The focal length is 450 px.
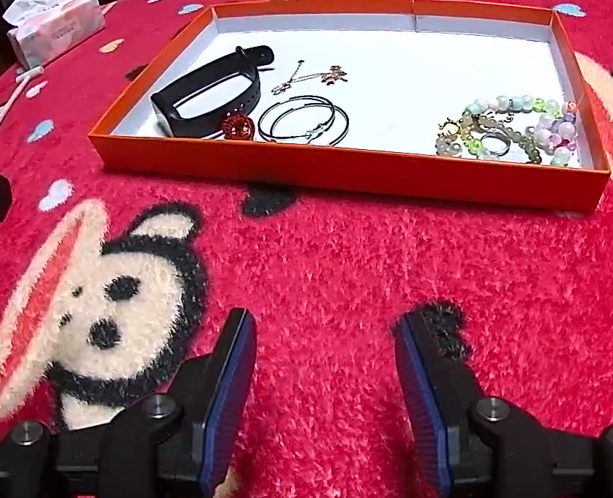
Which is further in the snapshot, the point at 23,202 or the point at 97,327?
the point at 23,202

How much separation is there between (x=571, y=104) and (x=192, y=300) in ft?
0.76

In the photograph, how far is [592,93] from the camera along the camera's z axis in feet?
0.83

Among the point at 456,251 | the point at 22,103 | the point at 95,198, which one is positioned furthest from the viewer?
the point at 22,103

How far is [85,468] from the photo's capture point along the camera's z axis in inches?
2.76

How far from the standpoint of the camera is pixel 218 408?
85 millimetres

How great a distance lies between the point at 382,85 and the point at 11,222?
284 millimetres

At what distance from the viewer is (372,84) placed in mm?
291

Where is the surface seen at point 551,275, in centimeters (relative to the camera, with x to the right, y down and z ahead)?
(11.0, 1.4, 18.2)

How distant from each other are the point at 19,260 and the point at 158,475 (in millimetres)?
242

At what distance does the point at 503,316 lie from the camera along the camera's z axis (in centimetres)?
17.4

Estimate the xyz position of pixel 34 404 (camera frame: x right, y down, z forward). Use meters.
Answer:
(-0.133, 0.079, 0.182)

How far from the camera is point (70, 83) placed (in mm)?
409

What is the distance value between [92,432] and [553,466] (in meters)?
0.09

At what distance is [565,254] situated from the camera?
186mm

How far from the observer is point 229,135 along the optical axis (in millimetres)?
273

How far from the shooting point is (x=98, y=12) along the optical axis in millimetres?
485

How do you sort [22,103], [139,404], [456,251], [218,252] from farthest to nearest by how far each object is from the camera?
[22,103]
[218,252]
[456,251]
[139,404]

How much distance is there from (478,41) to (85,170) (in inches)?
12.41

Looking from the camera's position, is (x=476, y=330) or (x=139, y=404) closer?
(x=139, y=404)

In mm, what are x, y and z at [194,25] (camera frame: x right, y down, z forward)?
(-99, -192, 348)

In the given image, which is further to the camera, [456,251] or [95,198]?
[95,198]

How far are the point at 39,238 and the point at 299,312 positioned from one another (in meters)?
0.18
